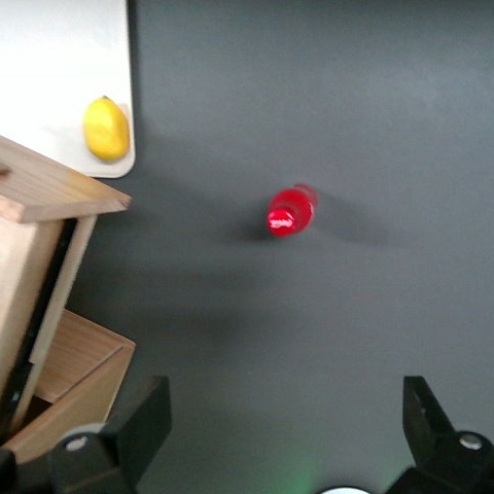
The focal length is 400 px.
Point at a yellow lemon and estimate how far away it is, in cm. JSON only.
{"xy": [104, 120], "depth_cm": 51.6}
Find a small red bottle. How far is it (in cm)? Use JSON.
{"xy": [292, 206], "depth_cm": 40.8}
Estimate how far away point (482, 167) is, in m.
0.543
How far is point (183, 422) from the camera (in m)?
0.665
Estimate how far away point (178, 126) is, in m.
0.556
